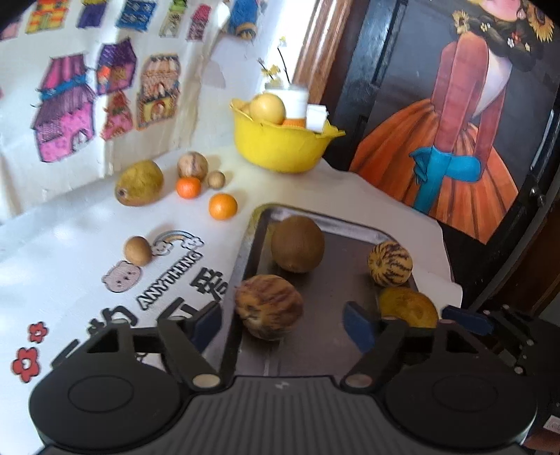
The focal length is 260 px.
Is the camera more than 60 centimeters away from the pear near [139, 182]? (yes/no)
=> no
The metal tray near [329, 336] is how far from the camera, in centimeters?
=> about 21.9 centimeters
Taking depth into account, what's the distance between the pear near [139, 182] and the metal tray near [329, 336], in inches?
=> about 10.2 inches
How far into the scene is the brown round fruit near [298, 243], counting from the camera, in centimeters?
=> about 25.3 centimeters
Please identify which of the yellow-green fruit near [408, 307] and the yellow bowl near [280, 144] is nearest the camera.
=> the yellow-green fruit
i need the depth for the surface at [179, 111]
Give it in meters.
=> about 0.339 meters
